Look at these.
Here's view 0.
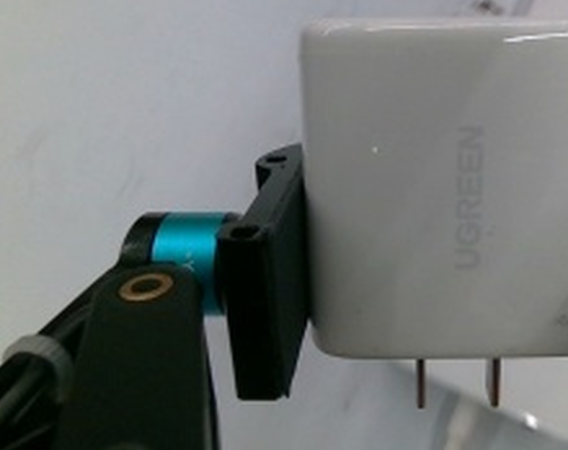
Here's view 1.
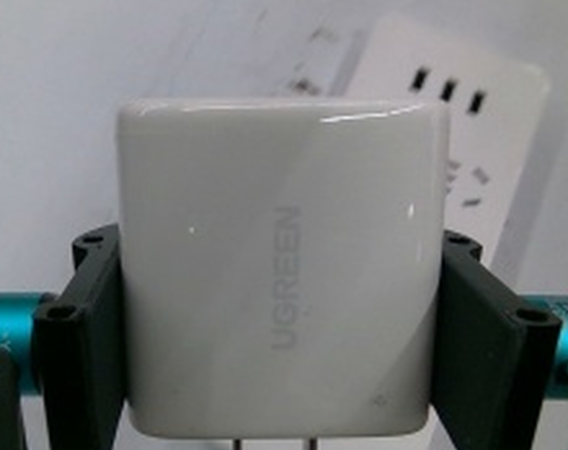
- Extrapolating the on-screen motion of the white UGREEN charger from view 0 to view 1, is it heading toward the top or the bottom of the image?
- the bottom
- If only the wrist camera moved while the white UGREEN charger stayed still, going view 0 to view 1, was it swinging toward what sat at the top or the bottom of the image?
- the top
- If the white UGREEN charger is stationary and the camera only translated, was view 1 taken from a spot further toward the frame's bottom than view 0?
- no
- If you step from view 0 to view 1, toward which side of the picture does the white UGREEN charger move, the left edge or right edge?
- left edge
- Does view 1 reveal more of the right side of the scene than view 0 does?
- yes
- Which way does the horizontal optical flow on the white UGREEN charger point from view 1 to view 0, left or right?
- right
